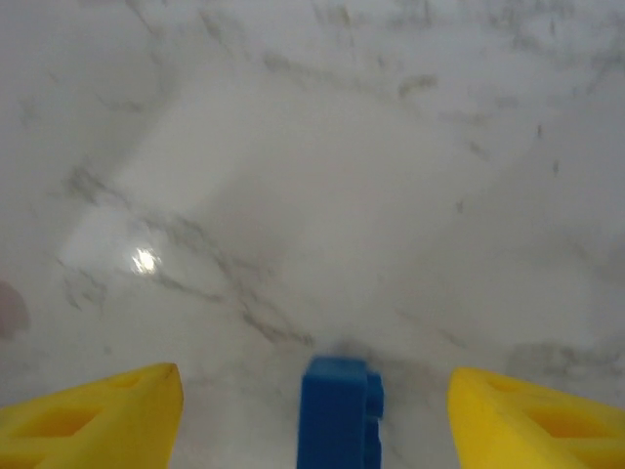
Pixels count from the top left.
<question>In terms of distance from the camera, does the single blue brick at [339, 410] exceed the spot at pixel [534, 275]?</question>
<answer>Nope</answer>
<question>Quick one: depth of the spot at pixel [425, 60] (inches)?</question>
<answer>5.9 in</answer>
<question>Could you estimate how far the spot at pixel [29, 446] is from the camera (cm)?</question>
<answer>5.8 cm</answer>
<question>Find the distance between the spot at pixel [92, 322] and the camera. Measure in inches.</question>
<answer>6.1 in</answer>
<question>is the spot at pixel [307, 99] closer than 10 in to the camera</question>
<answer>Yep</answer>
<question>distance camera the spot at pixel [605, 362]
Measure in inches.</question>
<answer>5.1 in</answer>
